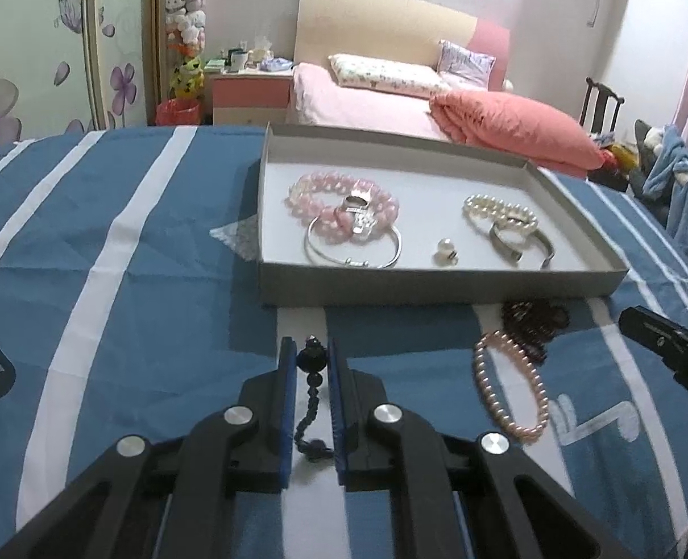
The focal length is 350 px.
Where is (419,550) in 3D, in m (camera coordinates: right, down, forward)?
(0.013, 0.042, 0.041)

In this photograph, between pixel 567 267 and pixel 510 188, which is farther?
pixel 510 188

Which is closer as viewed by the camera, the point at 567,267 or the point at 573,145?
the point at 567,267

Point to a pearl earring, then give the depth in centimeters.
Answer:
(445, 251), 25.5 centimeters

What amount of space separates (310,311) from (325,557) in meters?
0.13

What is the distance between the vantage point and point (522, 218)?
31.2cm

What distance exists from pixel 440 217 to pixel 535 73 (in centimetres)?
277.0

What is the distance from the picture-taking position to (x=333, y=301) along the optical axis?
0.20 meters

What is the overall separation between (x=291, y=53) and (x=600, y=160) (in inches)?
72.30

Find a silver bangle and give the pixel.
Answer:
(353, 246)

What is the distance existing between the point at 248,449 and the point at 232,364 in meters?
0.11

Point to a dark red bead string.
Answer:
(534, 320)

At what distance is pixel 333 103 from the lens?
54.73 inches

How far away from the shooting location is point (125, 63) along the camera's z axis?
1247 mm

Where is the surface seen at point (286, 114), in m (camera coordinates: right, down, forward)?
(-0.308, -0.922, 1.786)

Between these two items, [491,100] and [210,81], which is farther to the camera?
[210,81]

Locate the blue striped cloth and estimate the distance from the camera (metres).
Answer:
(85, 261), 0.194 metres

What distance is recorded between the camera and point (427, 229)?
11.20 inches

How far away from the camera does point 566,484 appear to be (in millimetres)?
144

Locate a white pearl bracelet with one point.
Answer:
(497,210)

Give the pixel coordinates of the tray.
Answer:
[427,283]

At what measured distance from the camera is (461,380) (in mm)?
187

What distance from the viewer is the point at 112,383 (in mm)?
144
